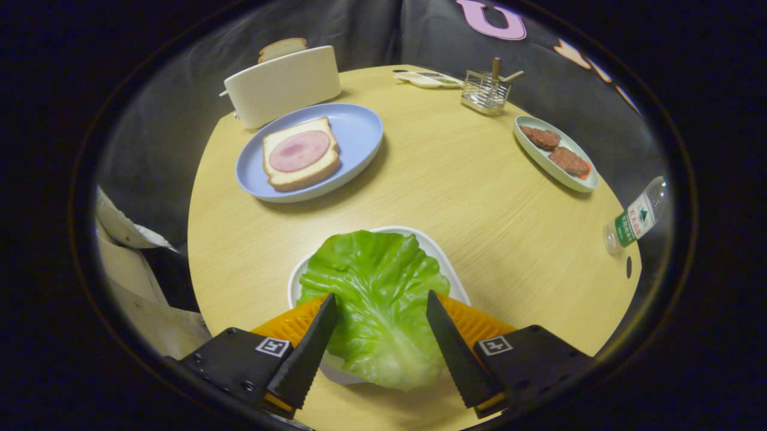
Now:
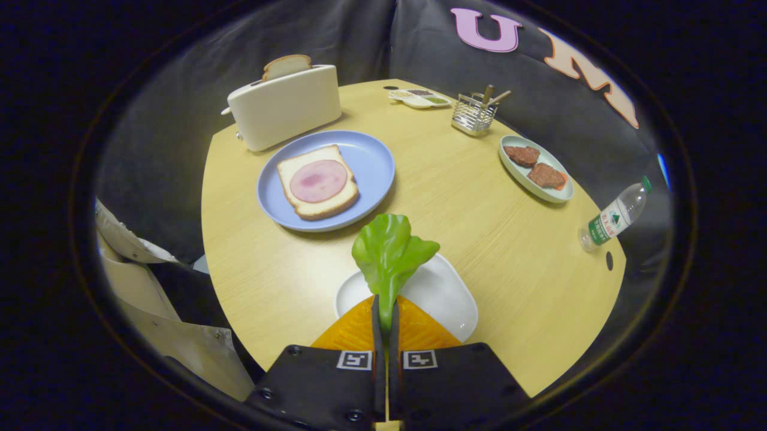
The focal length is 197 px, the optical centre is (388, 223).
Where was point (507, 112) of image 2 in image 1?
[523, 96]
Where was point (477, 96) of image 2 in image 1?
[488, 74]
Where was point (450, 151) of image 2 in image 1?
[457, 126]
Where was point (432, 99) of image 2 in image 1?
[441, 80]
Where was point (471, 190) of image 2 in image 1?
[479, 166]
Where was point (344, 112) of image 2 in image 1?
[345, 90]
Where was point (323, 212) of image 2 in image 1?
[295, 181]
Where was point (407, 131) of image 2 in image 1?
[411, 107]
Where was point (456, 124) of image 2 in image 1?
[466, 102]
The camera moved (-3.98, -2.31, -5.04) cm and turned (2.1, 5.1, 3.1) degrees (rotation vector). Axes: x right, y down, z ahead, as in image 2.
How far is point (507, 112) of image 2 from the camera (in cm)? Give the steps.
In image 1: (523, 96)
Lens distortion: too large to triangulate
Estimated depth ≈ 45.3 cm
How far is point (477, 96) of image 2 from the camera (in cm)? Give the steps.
In image 1: (488, 74)
Lens distortion: too large to triangulate
Estimated depth ≈ 34.7 cm
